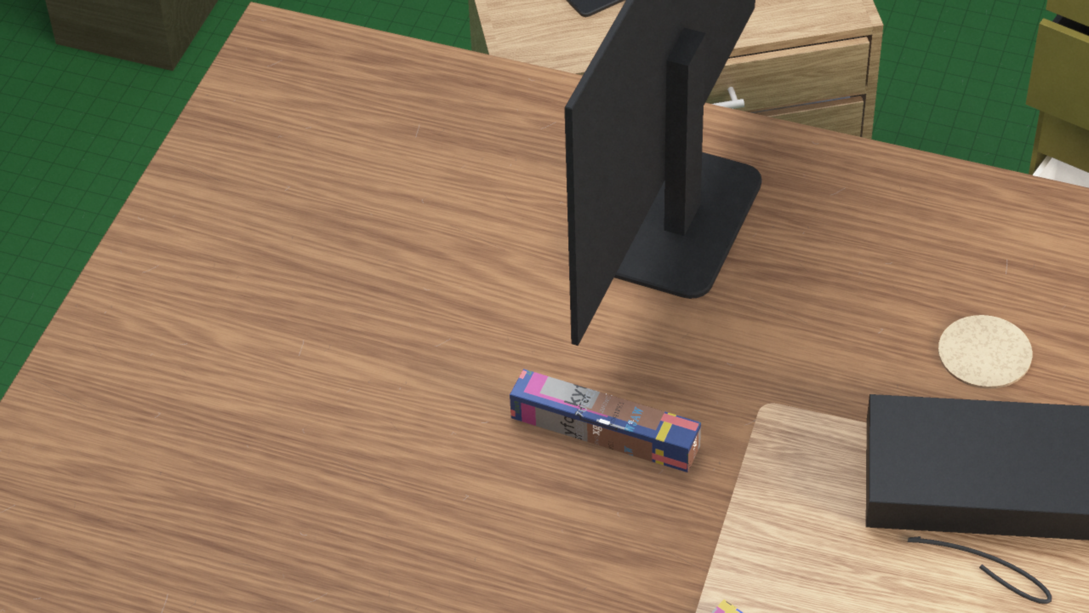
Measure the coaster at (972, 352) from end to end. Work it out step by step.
Physical span: about 10.2 cm
Opposite edges: (938, 352), (1031, 352)
Span in pixels = 1031 - 938 = 93 px
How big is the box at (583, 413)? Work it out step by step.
Physical span: about 21.2 cm
Opposite edges: (511, 391), (698, 448)
Span in pixels = sqrt((698 - 511)^2 + (448 - 391)^2) = 195 px
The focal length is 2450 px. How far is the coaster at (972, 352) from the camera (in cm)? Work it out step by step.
Distance = focal length * physical span / span in pixels = 2450 * 10.2 / 93 = 268.7 cm
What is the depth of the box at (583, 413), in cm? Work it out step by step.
Distance = focal length * physical span / span in pixels = 2450 * 21.2 / 195 = 266.4 cm
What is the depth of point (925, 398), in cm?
261.7
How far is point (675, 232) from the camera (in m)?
2.832
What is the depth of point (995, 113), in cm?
397.9
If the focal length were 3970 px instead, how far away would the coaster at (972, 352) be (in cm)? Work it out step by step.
Distance = focal length * physical span / span in pixels = 3970 * 10.2 / 93 = 435.4 cm
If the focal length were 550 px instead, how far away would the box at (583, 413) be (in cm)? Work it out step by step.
Distance = focal length * physical span / span in pixels = 550 * 21.2 / 195 = 59.8 cm
